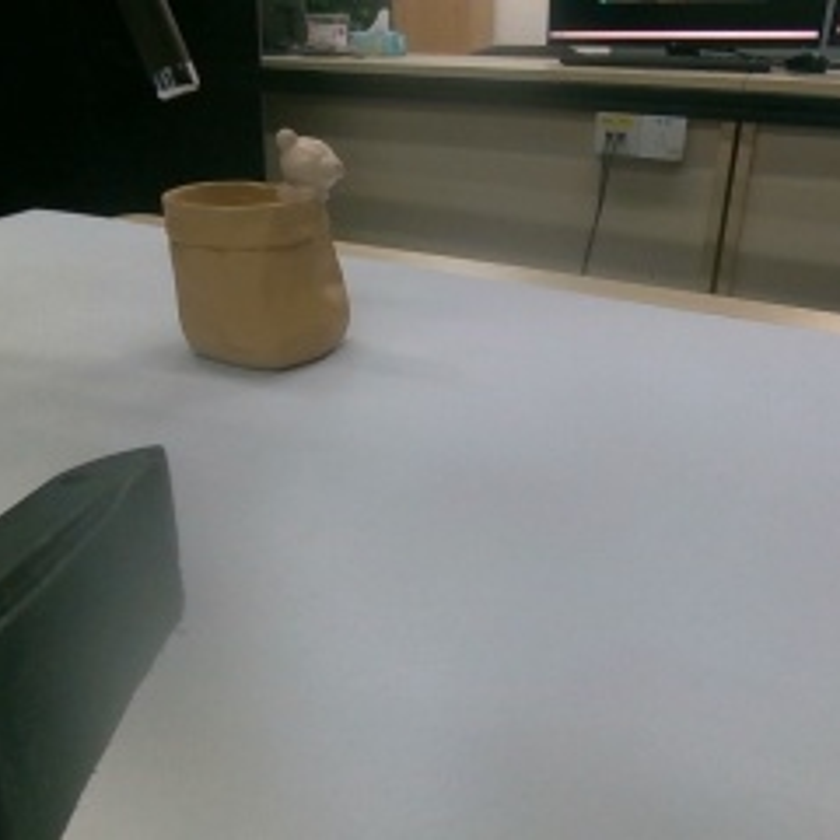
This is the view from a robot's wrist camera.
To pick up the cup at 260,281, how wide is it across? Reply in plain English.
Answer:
Just about 0.076 m.
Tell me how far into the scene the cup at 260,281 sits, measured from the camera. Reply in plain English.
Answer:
Approximately 0.345 m.
